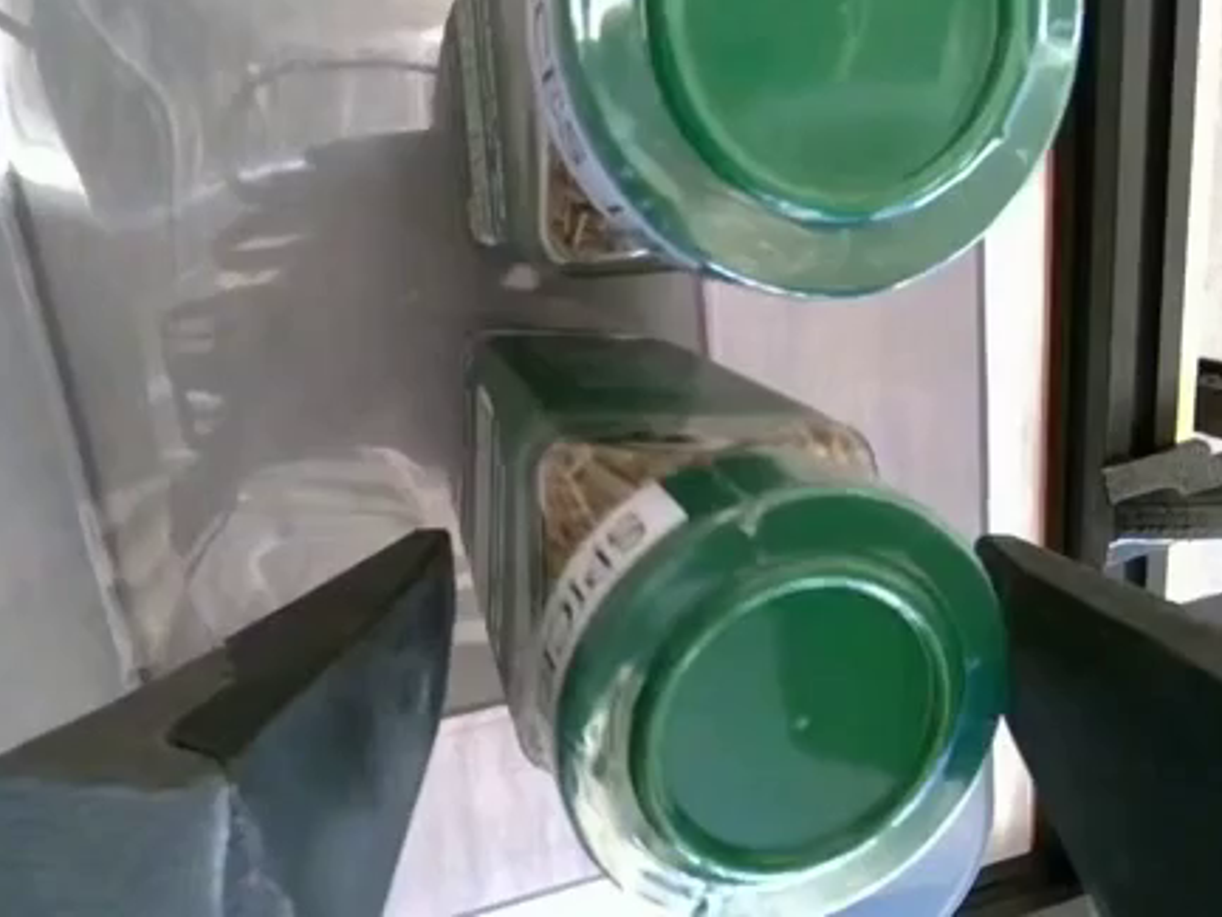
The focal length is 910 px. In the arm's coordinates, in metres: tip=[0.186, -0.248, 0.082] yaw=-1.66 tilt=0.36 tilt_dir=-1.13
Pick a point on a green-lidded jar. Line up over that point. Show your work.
Green-lidded jar: pixel (743, 608)
Going straight down, the gripper lands at: (720, 570)
Gap right in the image ≈ -0.011 m, after correcting for the viewing angle (in raw pixels, the point is right of the landing spot)
Gap up in the image ≈ 0.008 m, after correcting for the viewing angle (in raw pixels, the point is below the landing spot)
Image right, in the arm's axes = (cos(yaw), sin(yaw)) = (cos(-1.66), sin(-1.66)) = (-0.089, -0.996)
Image up, in the arm's axes = (-sin(yaw), cos(yaw)) = (0.996, -0.089)
Move = gap right × image right + gap up × image up = -0.011 × (-0.089, -0.996) + 0.008 × (0.996, -0.089) = (0.009, 0.010) m
Target = tip + move = (0.186, -0.248) + (0.009, 0.010) = (0.195, -0.238) m
Length of the move = √(0.009² + 0.010²) = 0.013 m
Lined up before moving (within 0.02 m)? 0.013 < 0.02, so yes
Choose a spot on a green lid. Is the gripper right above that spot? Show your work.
Green lid: pixel (825, 4)
Going straight down, the gripper lands at: (720, 570)
Gap right in the image ≈ -0.005 m, after correcting for the viewing angle (in raw pixels, the point is right of the landing spot)
Gap up in the image ≈ 0.056 m
Image right, in the arm's axes = (cos(yaw), sin(yaw)) = (cos(-1.66), sin(-1.66)) = (-0.089, -0.996)
Image up, in the arm's axes = (-sin(yaw), cos(yaw)) = (0.996, -0.089)
Move = gap right × image right + gap up × image up = -0.005 × (-0.089, -0.996) + 0.056 × (0.996, -0.089) = (0.056, 0.000) m
Target = tip + move = (0.186, -0.248) + (0.056, 0.000) = (0.242, -0.248) m
Length of the move = √(0.056² + 0.000²) = 0.056 m
Lined up (within 0.02 m)? 0.056 ≥ 0.02, so no
